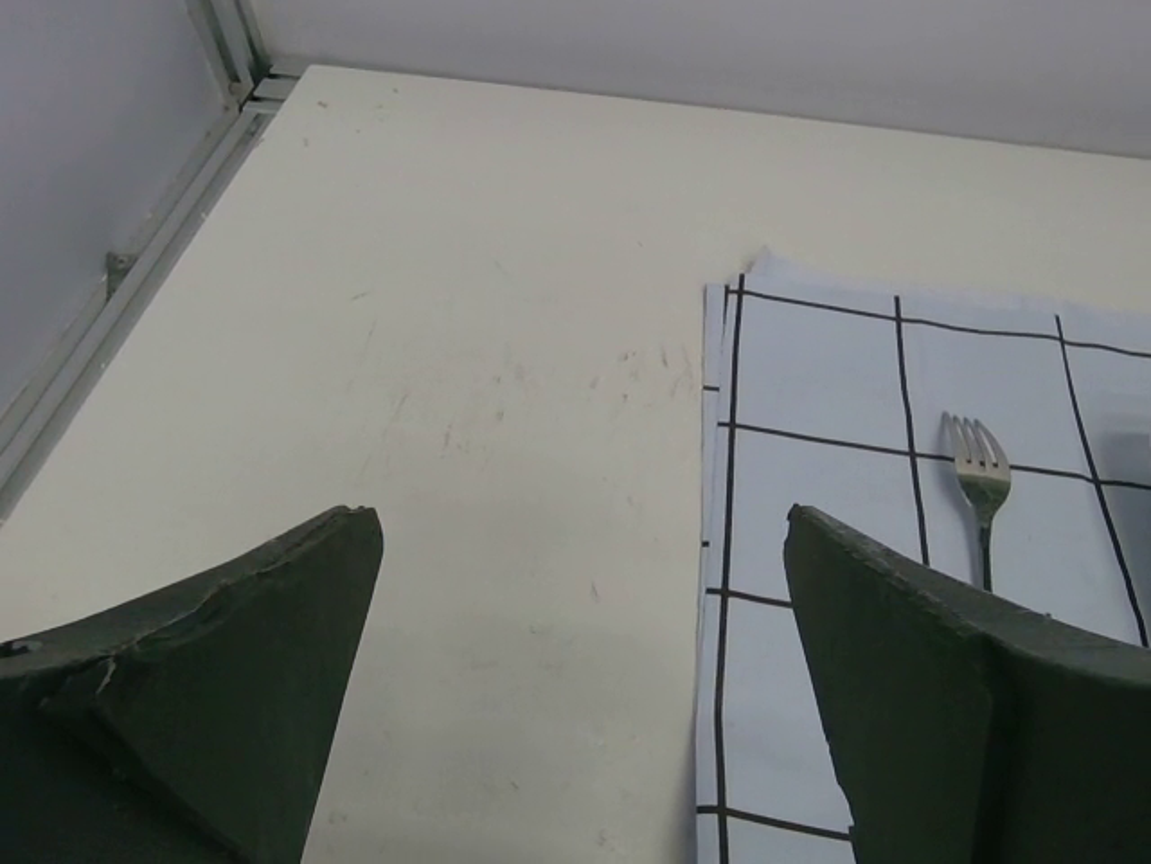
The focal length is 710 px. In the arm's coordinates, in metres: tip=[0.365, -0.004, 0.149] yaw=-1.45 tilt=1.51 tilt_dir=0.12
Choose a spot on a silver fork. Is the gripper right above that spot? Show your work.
Silver fork: pixel (981, 459)
Spot straight below the gripper: (559, 702)
Gap right in the picture ≈ 0.182 m
Gap up in the picture ≈ 0.105 m
Picture right, in the arm's axes = (cos(yaw), sin(yaw)) = (cos(-1.45), sin(-1.45)) = (0.121, -0.993)
Picture up, in the arm's axes = (-sin(yaw), cos(yaw)) = (0.993, 0.121)
Move = gap right × picture right + gap up × picture up = 0.182 × (0.121, -0.993) + 0.105 × (0.993, 0.121) = (0.126, -0.168) m
New position = tip + move = (0.365, -0.004) + (0.126, -0.168) = (0.491, -0.172) m
Length of the move = √(0.126² + (-0.168)²) = 0.210 m
Lined up (within 0.02 m)? 0.210 ≥ 0.02, so no
